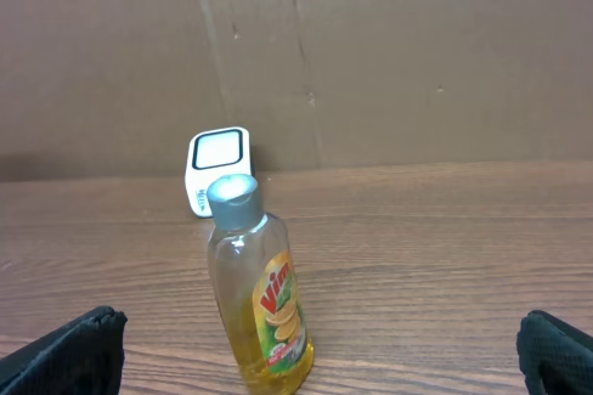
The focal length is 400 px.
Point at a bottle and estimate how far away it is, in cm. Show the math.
Position in the image: (249, 254)
Endpoints: (215, 296), (296, 278)
Apparent span = √((296 - 215)² + (296 - 278)²) = 83 px
Actual span ≈ 5.3 cm
Depth = focal length × actual span / apparent span = 400 × 5.3 / 83 = 25.5 cm
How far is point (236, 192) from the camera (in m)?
0.229
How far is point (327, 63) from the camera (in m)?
0.582
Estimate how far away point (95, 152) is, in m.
0.755
